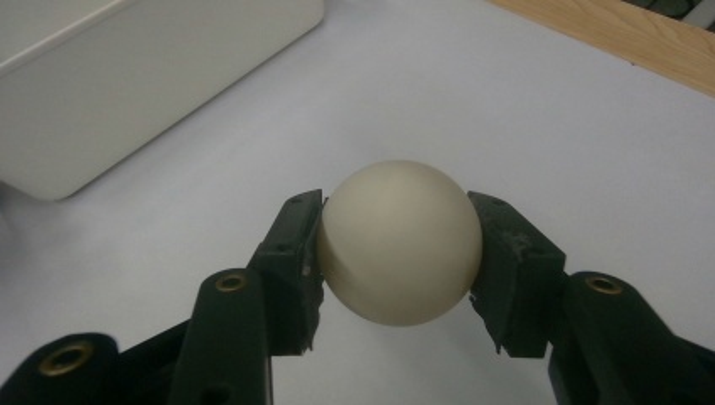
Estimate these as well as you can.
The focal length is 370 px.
estimated width of the ping-pong ball at pixel <398, 230>: 4 cm
